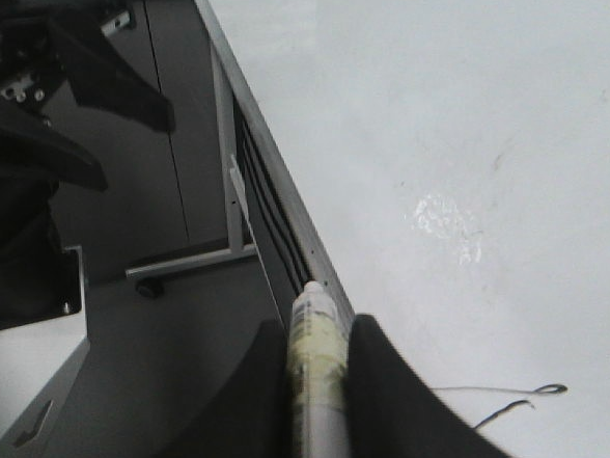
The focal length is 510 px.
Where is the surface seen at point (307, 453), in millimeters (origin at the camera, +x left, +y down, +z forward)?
(0, 35, 80)

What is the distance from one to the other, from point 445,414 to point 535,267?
254 millimetres

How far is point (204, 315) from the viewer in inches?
53.03

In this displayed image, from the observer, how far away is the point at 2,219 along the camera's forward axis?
0.393m

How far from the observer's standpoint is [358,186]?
417 millimetres

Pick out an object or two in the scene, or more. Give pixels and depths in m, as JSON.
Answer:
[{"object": "white marker pen", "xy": [316, 364], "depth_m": 0.097}]

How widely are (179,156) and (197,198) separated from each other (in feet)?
0.475

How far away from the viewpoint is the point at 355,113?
0.449 metres

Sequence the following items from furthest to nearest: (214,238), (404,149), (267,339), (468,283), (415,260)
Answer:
(214,238)
(404,149)
(415,260)
(468,283)
(267,339)

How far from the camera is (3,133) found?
8.46 inches

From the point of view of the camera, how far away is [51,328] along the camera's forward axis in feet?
1.523

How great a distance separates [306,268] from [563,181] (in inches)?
8.05

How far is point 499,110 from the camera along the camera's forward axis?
35.2cm

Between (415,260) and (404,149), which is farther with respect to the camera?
(404,149)

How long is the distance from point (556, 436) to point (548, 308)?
0.220 feet

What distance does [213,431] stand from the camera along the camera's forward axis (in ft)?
0.238

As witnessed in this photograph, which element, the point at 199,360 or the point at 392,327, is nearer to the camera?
the point at 392,327

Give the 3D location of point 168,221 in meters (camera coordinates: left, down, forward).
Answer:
(0.347, -0.019, 1.307)
